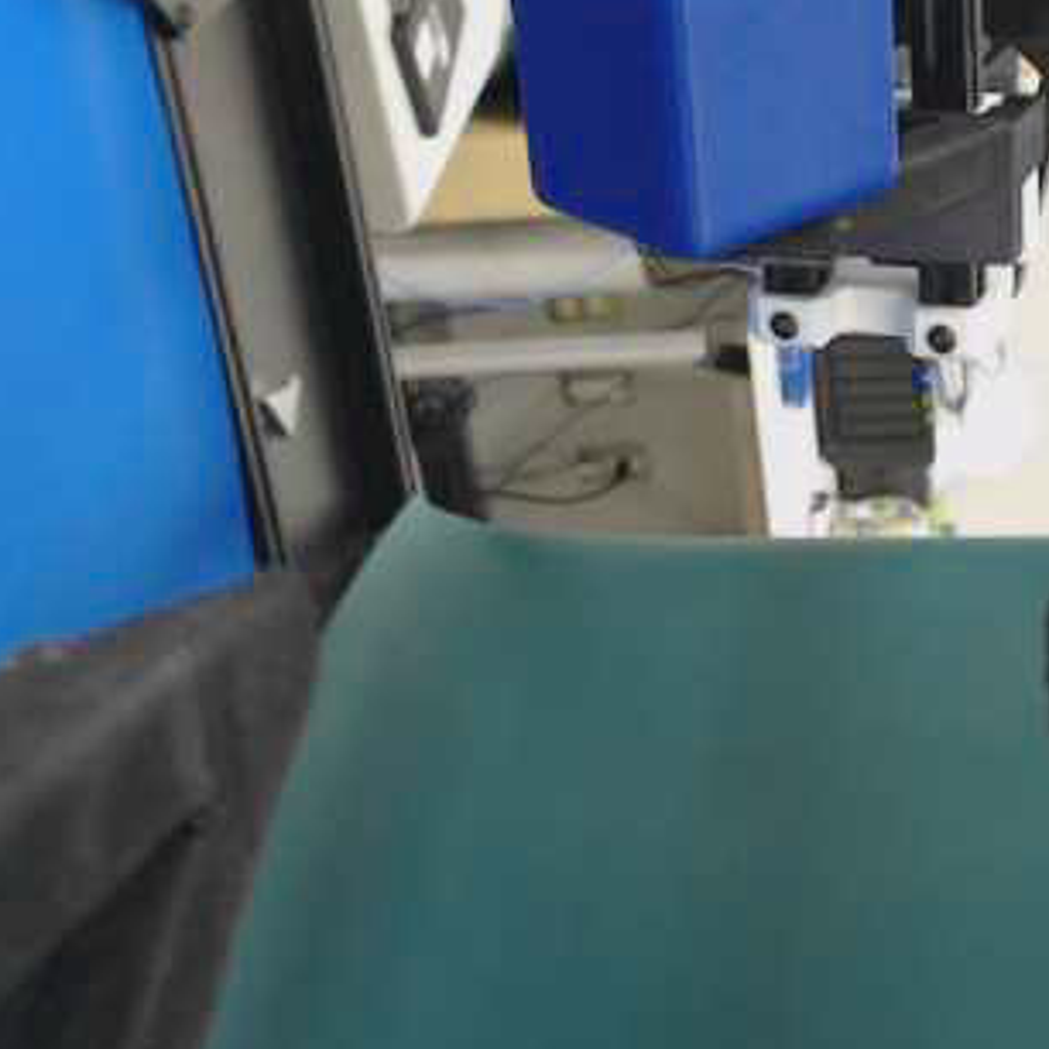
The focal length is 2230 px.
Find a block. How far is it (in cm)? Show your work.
Pixel: (697, 77)
Endpoints: (521, 97), (897, 67)
Span in pixels = √((897 - 521)² + (97 - 67)²) = 377 px
Physical span ≈ 5.3 cm
Depth = focal length · physical span / span in pixels = 2230 · 5.3 / 377 = 31.4 cm
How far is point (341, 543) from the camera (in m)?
0.938
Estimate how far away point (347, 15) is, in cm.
111.0
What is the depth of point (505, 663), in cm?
90.8
